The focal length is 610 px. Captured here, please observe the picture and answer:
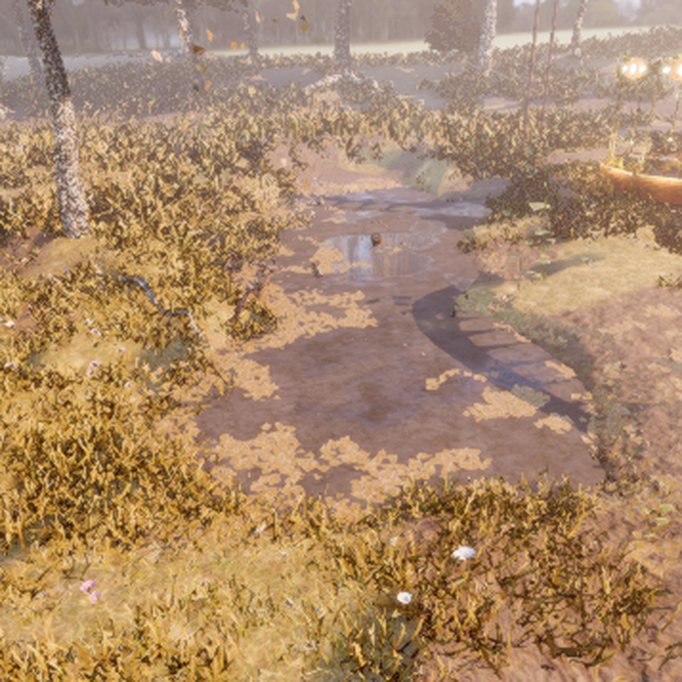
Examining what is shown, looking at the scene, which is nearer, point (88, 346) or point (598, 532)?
point (598, 532)

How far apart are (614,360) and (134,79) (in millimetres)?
58630

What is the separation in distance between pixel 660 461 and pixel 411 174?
2567cm

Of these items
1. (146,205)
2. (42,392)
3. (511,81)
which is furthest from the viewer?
(511,81)

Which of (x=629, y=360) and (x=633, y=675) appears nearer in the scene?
(x=633, y=675)

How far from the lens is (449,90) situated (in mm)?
52080

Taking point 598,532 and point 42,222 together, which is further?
point 42,222

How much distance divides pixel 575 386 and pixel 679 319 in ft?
12.1

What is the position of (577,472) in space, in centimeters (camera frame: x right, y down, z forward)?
(378, 211, 937)

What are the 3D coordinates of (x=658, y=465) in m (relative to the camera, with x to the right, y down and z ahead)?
(4.83, 1.91, 8.92)

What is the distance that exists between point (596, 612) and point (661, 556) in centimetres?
180

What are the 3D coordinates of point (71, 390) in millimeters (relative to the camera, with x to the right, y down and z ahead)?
(-4808, 946, 11205)

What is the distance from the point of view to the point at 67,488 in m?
8.83

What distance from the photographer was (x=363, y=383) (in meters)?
12.4

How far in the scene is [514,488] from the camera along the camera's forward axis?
888cm

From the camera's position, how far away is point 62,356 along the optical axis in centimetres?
1282

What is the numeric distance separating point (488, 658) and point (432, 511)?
9.50 ft

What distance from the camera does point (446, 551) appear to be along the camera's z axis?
6.72 m

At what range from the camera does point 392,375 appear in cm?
1265

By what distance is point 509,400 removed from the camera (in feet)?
37.7

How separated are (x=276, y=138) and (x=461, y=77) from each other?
29.1 meters

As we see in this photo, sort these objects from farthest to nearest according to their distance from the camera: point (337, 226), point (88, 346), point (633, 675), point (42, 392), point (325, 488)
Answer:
point (337, 226) → point (88, 346) → point (42, 392) → point (325, 488) → point (633, 675)

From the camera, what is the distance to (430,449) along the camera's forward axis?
10103mm
